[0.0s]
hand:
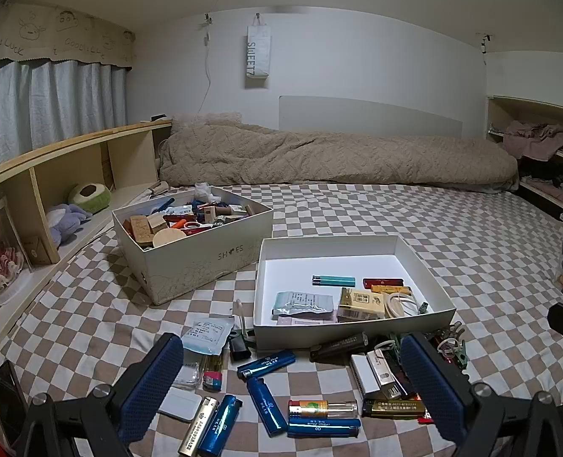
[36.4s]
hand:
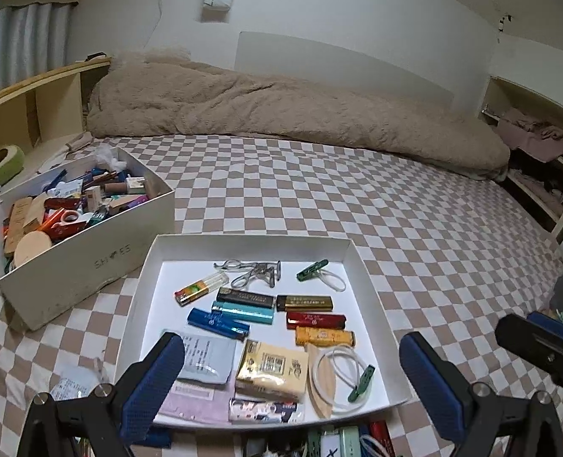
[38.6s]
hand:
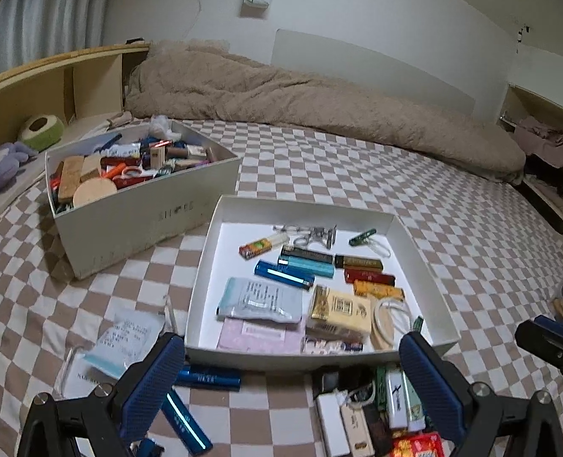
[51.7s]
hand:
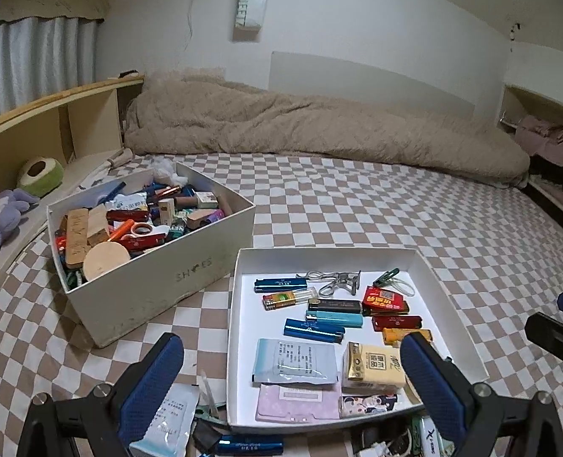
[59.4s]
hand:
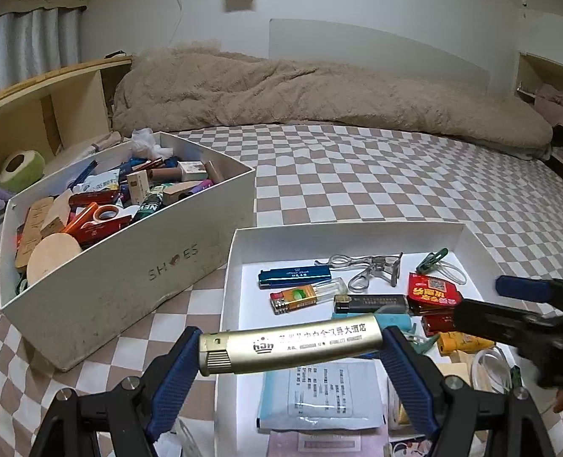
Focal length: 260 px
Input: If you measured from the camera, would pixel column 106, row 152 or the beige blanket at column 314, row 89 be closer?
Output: pixel column 106, row 152
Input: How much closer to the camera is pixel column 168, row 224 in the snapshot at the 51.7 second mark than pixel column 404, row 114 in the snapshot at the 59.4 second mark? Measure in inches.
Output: 14.6
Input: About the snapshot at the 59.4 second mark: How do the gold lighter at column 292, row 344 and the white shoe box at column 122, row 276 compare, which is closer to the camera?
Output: gold lighter
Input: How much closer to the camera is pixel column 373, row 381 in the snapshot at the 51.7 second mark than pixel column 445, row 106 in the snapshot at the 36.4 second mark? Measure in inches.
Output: 35.3
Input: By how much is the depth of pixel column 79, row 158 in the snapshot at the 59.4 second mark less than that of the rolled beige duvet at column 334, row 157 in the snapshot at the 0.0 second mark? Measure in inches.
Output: 23.7
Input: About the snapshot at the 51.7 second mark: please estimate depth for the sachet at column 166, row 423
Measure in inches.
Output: 7.1
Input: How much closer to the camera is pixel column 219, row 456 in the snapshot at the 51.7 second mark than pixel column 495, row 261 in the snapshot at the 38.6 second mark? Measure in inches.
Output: 11.5
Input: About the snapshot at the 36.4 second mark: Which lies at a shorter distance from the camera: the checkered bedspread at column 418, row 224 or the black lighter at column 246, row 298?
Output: black lighter
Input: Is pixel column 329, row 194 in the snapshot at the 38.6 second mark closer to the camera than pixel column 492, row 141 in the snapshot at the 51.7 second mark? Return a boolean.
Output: True
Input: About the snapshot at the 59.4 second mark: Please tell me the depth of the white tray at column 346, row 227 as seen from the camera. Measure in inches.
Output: 11.8
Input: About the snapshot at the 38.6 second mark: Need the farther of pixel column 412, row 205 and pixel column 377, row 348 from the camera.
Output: pixel column 412, row 205
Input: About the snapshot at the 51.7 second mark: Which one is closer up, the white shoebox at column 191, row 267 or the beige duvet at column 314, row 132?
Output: white shoebox
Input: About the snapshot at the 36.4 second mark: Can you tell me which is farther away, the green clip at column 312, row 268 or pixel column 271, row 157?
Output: pixel column 271, row 157
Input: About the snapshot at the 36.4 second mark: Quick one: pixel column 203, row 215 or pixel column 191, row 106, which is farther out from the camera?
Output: pixel column 191, row 106
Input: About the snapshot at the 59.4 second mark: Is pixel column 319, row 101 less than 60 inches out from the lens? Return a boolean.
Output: True
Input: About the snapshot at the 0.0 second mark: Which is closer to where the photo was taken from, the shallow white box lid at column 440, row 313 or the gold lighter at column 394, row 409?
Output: gold lighter
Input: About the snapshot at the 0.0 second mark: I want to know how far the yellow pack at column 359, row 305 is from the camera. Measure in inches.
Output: 14.7
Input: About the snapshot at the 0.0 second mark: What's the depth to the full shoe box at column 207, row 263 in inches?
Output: 19.1
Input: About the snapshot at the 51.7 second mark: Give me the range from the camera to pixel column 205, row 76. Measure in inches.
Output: 34.5
